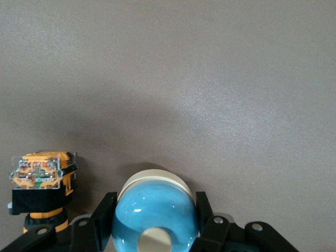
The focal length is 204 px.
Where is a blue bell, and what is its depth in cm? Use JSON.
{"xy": [156, 215], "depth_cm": 12.4}
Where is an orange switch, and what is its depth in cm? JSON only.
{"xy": [42, 187], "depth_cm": 14.0}
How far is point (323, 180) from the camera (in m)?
0.18
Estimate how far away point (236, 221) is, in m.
0.18
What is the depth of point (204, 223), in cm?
11.9
